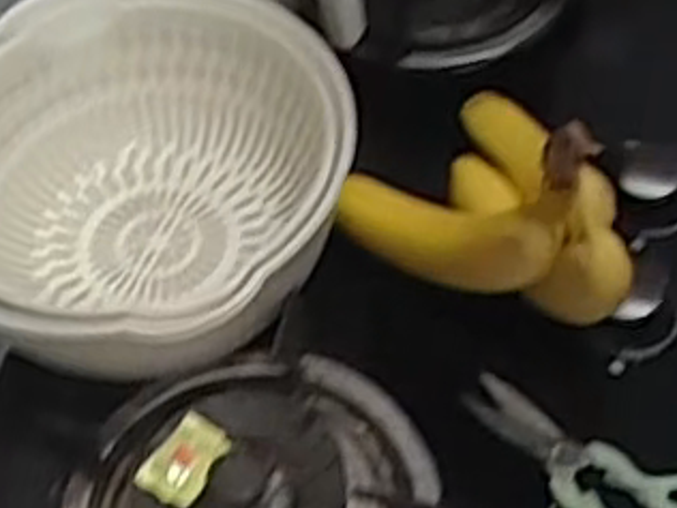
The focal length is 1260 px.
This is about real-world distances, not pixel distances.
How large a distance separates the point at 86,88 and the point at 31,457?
0.768 ft

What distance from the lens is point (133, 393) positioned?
27.74 inches

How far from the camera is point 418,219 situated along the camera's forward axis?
724mm

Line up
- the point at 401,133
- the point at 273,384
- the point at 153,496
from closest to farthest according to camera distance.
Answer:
the point at 153,496, the point at 273,384, the point at 401,133

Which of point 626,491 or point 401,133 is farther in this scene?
point 401,133

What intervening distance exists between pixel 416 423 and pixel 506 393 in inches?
2.24

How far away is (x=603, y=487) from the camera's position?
26.06 inches

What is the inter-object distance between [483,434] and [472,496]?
39mm

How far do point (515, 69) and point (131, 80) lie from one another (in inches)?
11.48

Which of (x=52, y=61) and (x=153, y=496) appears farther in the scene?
(x=52, y=61)

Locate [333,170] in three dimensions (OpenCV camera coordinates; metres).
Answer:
(-0.003, -0.044, 0.666)

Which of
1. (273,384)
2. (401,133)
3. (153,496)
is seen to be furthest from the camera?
(401,133)

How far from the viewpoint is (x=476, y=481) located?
0.670 meters

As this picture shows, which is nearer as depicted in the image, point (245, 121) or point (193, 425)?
point (193, 425)

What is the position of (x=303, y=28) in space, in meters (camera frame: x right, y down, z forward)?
(-0.020, -0.128, 0.724)

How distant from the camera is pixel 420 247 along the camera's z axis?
2.339 feet

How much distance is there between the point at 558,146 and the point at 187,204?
26.5 cm

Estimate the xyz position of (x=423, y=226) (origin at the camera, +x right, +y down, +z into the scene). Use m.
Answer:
(0.048, -0.016, 0.719)

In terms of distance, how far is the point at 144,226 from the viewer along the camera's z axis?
775 mm

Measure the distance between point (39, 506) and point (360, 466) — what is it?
0.177 meters

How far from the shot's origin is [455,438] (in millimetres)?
686

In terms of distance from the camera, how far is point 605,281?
0.665m

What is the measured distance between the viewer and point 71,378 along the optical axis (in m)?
0.693
